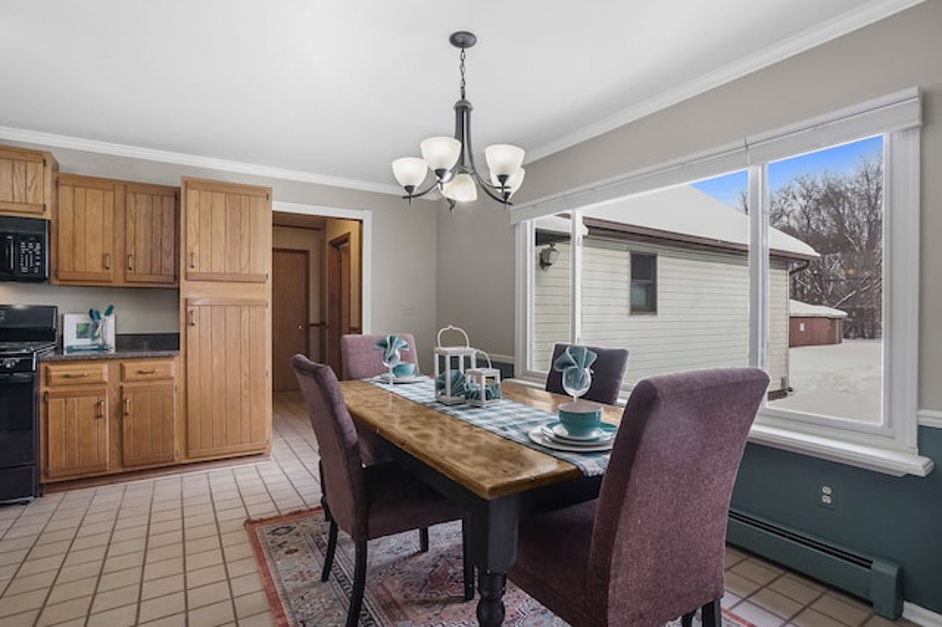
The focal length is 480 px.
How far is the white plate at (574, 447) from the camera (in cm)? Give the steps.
Edges: (527, 435), (613, 444)
Real span ≈ 28.0 cm
Span in pixels = √((613 - 527)² + (444 - 435)²) = 86 px
Distance = focal length × real span / span in pixels = 480 × 28.0 / 86 = 156.3 cm
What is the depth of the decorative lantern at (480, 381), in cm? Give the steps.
Edges: (480, 350), (482, 407)
Real span ≈ 26.2 cm
Span in pixels = √((482 - 480)² + (407 - 350)²) = 57 px
Distance = focal length × real span / span in pixels = 480 × 26.2 / 57 = 220.6 cm
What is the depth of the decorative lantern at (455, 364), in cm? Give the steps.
Edges: (450, 325), (450, 405)
Real span ≈ 37.6 cm
Span in pixels = 405 - 325 = 80 px
Distance = focal length × real span / span in pixels = 480 × 37.6 / 80 = 225.6 cm
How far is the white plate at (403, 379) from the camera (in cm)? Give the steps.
Edges: (371, 378), (428, 380)
Real span ≈ 34.7 cm
Span in pixels = √((428 - 371)² + (380 - 378)²) = 57 px
Distance = focal length × real span / span in pixels = 480 × 34.7 / 57 = 292.2 cm
